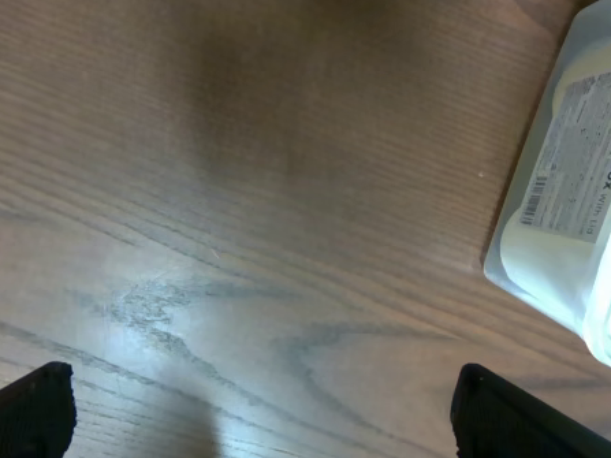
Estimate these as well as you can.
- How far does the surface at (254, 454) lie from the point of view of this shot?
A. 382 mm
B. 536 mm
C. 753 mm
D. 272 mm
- D
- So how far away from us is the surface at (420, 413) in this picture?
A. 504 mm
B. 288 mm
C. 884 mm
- B
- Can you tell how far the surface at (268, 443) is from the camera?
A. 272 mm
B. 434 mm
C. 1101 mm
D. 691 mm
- A
